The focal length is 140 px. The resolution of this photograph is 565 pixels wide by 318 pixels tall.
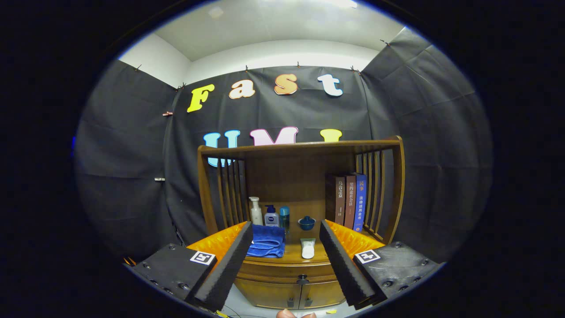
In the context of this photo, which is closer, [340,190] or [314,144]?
[314,144]

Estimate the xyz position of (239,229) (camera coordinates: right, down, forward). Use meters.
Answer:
(-0.045, 0.071, 0.120)

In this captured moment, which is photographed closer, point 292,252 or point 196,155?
point 292,252

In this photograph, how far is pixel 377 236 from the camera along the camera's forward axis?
39.0 cm

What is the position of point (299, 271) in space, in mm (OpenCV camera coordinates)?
(41, 361, 311)

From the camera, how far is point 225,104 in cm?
107.1

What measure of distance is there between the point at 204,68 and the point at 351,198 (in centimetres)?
203.9

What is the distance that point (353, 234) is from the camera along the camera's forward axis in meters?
0.100

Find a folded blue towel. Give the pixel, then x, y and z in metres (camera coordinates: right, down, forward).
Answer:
[265, 241], at (-0.064, 0.283, 0.403)

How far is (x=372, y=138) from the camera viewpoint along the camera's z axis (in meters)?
1.009

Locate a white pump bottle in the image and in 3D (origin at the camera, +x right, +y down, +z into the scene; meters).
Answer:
[255, 211], at (-0.127, 0.224, 0.570)

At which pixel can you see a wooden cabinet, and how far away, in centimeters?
(291,270), 31.5 centimeters

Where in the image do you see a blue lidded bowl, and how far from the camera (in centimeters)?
[306,222], 56.6 centimeters

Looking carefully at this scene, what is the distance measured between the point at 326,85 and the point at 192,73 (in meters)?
1.606

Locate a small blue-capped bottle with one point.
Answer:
[271,217]

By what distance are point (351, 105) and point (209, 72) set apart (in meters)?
1.553

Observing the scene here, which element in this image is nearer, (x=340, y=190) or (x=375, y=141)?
(x=375, y=141)

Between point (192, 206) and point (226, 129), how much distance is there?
85.2 centimetres

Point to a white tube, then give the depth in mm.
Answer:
(308, 248), 388 mm

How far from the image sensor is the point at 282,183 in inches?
27.29

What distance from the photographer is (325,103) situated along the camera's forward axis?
1030 mm

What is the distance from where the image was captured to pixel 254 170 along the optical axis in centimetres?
71.3

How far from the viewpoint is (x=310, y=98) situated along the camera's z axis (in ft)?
3.394
